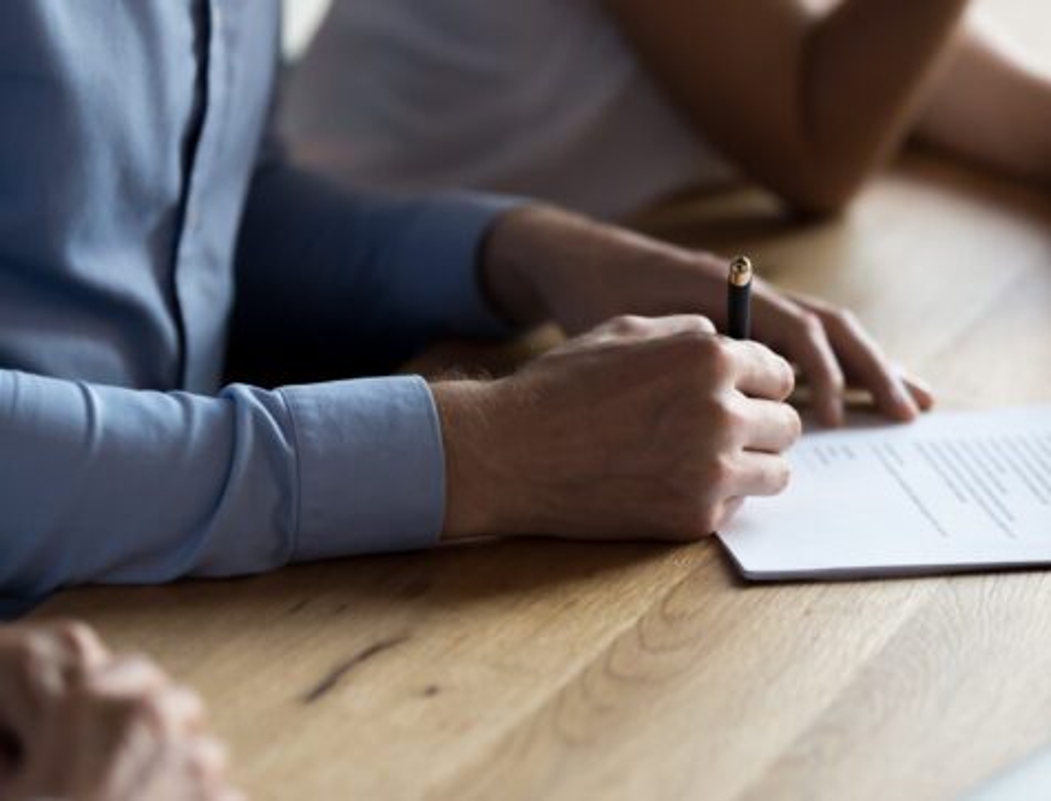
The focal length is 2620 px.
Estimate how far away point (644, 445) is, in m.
1.16
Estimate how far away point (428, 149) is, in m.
1.59
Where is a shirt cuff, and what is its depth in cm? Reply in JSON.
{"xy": [368, 467], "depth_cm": 113.3}
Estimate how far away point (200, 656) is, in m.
1.08
